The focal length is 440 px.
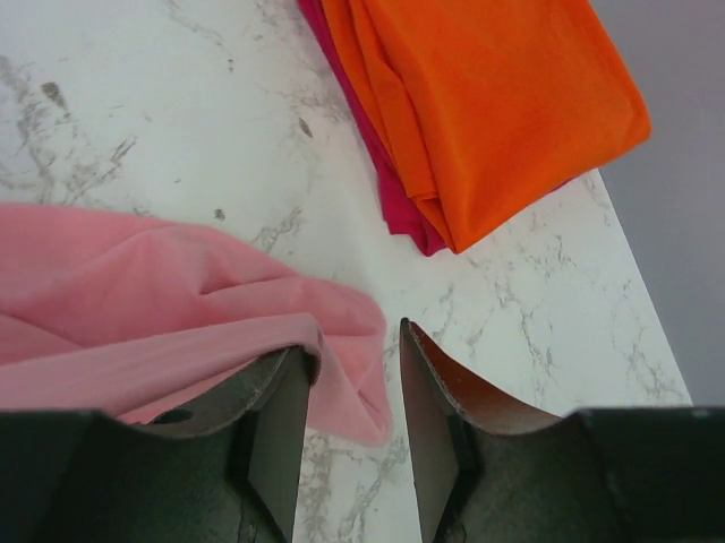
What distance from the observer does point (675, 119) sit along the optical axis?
0.397m

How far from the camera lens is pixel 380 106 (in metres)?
0.262

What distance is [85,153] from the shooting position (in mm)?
211

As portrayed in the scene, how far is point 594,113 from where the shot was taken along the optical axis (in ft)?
1.015

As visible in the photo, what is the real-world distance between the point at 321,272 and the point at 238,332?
0.271ft

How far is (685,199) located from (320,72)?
1.148 ft

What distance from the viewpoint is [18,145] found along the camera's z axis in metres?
0.200

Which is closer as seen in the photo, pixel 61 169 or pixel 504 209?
pixel 61 169

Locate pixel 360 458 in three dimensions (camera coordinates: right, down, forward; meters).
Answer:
(0.000, 0.098, 0.233)

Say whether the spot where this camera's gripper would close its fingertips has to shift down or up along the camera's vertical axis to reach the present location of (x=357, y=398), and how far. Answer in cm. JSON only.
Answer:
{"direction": "down", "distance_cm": 4.2}

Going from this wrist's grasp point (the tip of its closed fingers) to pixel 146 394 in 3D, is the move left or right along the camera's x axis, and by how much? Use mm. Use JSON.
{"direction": "left", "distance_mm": 76}

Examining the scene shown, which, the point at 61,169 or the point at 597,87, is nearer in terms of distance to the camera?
the point at 61,169

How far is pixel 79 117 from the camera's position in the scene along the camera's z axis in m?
0.215

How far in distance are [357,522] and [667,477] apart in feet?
0.734

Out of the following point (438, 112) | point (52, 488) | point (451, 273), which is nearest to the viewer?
point (52, 488)

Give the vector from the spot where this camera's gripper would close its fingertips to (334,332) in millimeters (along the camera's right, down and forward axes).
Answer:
(-11, 10, 78)

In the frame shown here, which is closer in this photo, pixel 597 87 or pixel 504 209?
pixel 504 209

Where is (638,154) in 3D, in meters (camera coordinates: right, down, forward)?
(0.271, -0.115, 0.428)

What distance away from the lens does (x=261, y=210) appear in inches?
9.60

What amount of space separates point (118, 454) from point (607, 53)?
40.6 cm

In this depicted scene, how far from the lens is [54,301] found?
0.593ft

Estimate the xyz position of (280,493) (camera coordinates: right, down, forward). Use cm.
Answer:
(-1.7, 4.7, 9.3)

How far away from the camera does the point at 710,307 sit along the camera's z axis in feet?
1.318

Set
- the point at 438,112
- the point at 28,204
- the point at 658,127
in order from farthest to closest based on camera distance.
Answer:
1. the point at 658,127
2. the point at 438,112
3. the point at 28,204

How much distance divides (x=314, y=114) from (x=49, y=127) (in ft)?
0.461

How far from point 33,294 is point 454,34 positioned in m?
0.262

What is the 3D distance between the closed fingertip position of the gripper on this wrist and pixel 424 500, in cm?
6.0
